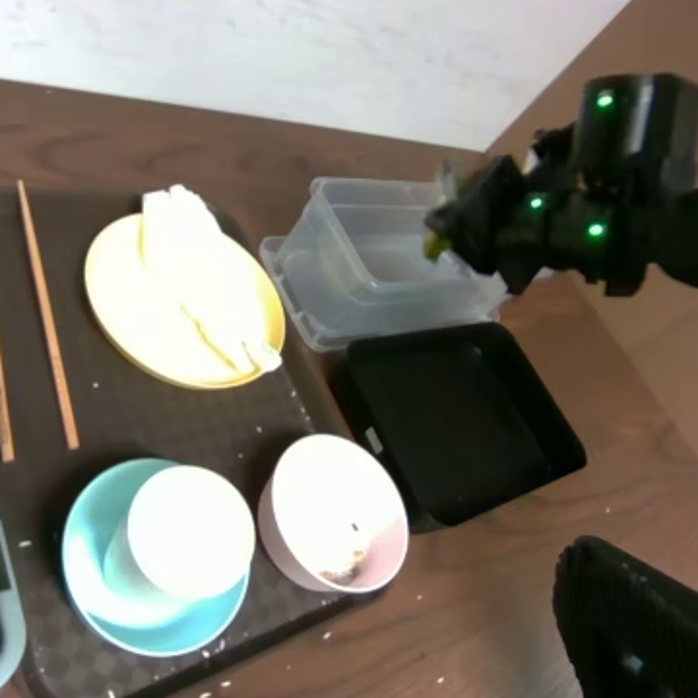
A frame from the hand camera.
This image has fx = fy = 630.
Operator: Which side of the photo is the light blue bowl at pixel (181, 633) not on, left or right? Answer in JSON.
Robot: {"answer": "right"}
Operator: Does dragging the white cup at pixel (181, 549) leftward take it away from the middle of the image? Answer in JSON.
Robot: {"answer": "yes"}
Operator: If a hook dragged the yellow plate at pixel (150, 330) horizontally until it lined up with the picture's centre, would it move left or right? Answer in JSON.
Robot: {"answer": "right"}
Operator: Moving sideways, through which edge could the white cup leave the frame after the shorter trip: left or right? Answer in JSON.
Robot: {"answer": "left"}
